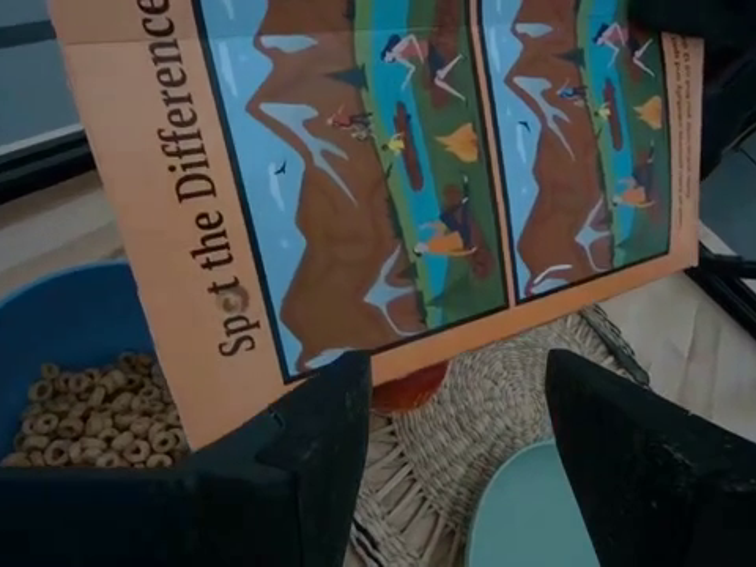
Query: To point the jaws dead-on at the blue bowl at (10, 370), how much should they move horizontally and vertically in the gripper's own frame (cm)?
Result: You'd move 20.9 cm to the left and 6.5 cm down.
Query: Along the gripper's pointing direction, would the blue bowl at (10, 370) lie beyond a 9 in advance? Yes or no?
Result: No
